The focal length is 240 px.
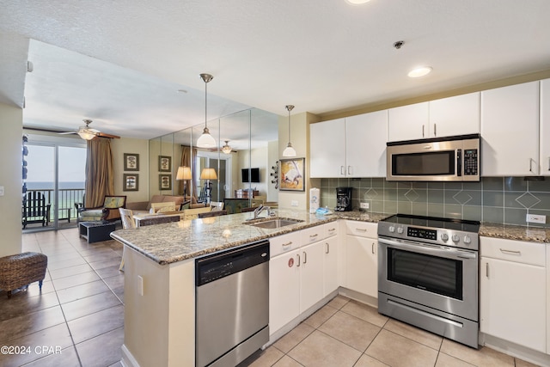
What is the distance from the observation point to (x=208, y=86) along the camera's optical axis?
252cm

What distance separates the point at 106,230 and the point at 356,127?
18.5 ft

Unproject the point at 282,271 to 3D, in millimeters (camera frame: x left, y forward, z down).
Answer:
(-62, 2031, 748)

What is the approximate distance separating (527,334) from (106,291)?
4.06 m

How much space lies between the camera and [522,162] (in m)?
2.04

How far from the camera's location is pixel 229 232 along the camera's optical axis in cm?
197

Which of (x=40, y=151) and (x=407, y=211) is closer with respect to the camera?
(x=407, y=211)

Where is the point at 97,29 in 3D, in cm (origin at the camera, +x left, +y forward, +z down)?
(116, 155, -100)

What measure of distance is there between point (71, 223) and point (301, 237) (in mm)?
7431

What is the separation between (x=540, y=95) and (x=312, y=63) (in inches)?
74.0

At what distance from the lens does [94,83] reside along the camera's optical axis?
3160 mm

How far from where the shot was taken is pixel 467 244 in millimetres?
1964

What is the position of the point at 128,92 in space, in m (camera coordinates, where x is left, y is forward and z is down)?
(2.12, 3.45, -1.32)

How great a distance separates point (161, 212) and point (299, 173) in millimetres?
2407

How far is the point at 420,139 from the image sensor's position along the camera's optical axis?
2494 millimetres

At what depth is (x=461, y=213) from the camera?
2.56m

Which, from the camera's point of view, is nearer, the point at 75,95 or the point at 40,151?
the point at 75,95

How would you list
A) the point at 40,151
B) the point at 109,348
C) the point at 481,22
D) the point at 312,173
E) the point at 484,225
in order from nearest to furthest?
the point at 481,22 < the point at 109,348 < the point at 484,225 < the point at 312,173 < the point at 40,151

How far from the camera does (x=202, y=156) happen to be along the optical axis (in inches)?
243

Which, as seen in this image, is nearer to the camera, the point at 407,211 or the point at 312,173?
the point at 407,211

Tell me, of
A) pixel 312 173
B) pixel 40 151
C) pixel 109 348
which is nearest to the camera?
pixel 109 348

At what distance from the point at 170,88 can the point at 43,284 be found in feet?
9.89

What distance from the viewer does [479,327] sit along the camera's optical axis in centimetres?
195
